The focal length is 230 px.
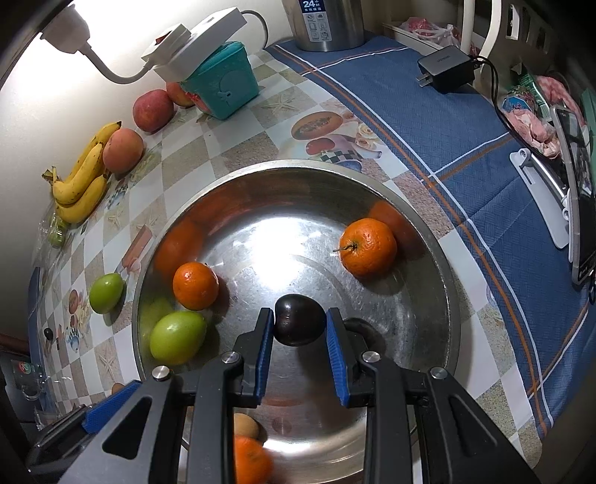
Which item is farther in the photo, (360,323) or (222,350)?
(222,350)

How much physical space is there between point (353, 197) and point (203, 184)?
15.1cm

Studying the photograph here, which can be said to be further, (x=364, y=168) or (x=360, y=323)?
(x=364, y=168)

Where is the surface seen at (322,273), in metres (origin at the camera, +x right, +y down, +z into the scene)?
(0.018, 0.012, 0.160)

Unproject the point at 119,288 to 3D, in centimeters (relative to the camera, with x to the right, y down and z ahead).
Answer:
(-19.4, 3.5, 19.2)

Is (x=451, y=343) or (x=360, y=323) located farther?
(x=360, y=323)

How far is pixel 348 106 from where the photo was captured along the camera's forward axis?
0.201 m

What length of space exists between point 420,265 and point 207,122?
294mm

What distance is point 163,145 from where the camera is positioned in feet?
0.857

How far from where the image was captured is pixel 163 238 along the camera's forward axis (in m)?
0.166

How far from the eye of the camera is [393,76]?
0.680ft

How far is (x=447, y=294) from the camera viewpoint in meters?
0.106

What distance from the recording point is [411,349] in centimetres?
12.4

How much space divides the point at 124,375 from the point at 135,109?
38.4cm

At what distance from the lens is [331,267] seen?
160 millimetres

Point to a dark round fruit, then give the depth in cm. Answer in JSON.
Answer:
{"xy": [300, 325], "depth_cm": 11.2}

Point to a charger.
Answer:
(445, 69)

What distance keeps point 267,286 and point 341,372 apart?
10.1 centimetres

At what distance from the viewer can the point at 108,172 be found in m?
0.278
